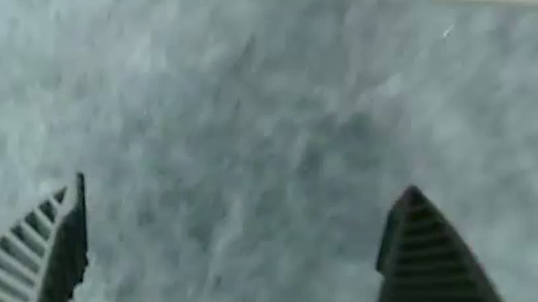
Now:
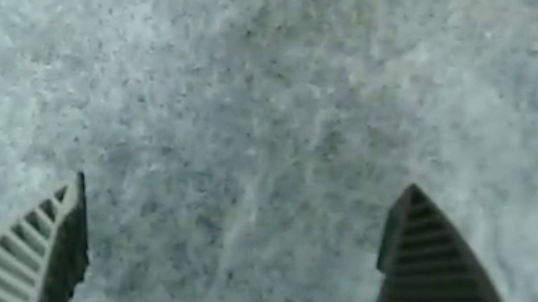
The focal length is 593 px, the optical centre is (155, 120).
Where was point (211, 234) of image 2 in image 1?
[202, 244]
